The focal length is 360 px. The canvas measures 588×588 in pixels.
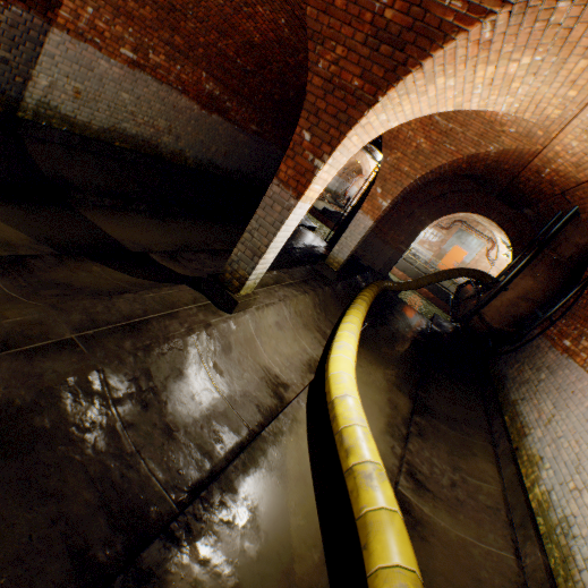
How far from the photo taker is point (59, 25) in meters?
5.35

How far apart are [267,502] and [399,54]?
4.46 m

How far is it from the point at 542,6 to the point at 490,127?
4170mm

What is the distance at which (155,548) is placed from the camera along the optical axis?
8.69 ft

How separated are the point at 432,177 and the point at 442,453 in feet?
20.4

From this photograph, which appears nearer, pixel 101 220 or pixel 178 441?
pixel 178 441

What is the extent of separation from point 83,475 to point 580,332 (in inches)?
327

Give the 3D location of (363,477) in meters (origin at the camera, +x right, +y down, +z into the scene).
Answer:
(0.65, 1.76, 3.64)

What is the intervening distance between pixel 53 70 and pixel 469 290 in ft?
43.2

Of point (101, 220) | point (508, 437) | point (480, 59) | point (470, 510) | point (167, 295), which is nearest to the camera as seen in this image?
point (480, 59)

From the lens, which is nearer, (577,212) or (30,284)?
(30,284)

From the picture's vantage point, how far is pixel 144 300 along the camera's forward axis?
162 inches

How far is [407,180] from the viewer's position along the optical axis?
851 centimetres

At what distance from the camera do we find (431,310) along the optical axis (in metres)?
25.7

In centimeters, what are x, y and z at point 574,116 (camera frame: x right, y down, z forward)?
(336, -216, 455)

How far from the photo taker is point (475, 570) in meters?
4.11

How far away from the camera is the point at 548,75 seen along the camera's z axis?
12.5 feet

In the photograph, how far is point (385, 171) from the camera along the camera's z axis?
8686 millimetres

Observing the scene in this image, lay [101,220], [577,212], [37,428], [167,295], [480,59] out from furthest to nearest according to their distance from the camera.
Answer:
1. [577,212]
2. [101,220]
3. [167,295]
4. [480,59]
5. [37,428]

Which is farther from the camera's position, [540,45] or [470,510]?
[470,510]

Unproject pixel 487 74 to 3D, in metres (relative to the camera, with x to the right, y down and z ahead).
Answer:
(2.00, -2.29, 3.83)

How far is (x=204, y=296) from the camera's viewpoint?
16.5ft

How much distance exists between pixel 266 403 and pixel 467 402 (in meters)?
5.66
